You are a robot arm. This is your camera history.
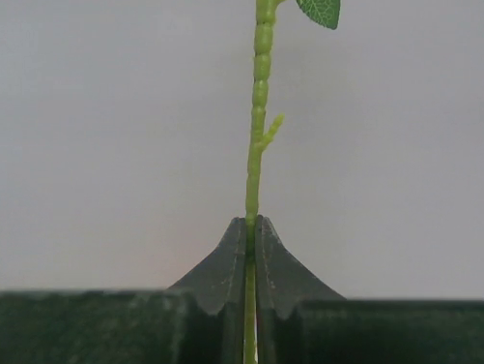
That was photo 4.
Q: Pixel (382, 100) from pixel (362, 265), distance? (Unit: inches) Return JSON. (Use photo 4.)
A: {"result_in": 11}
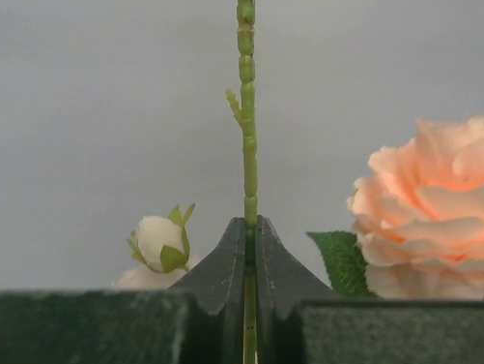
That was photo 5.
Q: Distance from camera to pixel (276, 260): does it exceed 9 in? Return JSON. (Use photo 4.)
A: {"result": false}
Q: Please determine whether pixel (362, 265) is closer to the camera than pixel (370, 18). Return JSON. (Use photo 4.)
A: {"result": false}
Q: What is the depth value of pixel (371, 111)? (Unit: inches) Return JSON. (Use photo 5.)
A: {"result_in": 18}
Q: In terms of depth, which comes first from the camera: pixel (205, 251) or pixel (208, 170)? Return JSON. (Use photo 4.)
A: {"result": "pixel (208, 170)"}
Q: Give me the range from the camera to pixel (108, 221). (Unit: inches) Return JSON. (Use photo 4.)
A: {"result_in": 24}
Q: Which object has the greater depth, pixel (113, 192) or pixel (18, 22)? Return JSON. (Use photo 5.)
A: {"result": "pixel (113, 192)"}
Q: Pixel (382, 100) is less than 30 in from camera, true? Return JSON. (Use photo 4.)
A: {"result": true}
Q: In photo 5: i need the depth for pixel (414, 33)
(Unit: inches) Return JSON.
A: {"result_in": 17}
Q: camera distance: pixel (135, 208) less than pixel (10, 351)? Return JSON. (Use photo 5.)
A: {"result": false}
